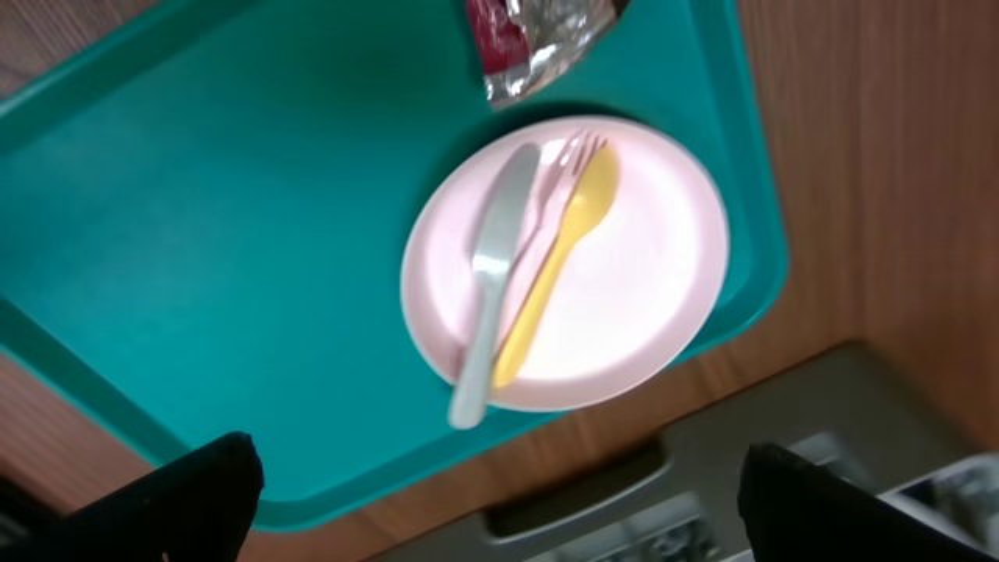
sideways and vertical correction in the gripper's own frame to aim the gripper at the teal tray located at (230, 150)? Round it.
The gripper should go 13 cm left and 2 cm up.
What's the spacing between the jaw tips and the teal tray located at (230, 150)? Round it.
I estimate 23 cm.
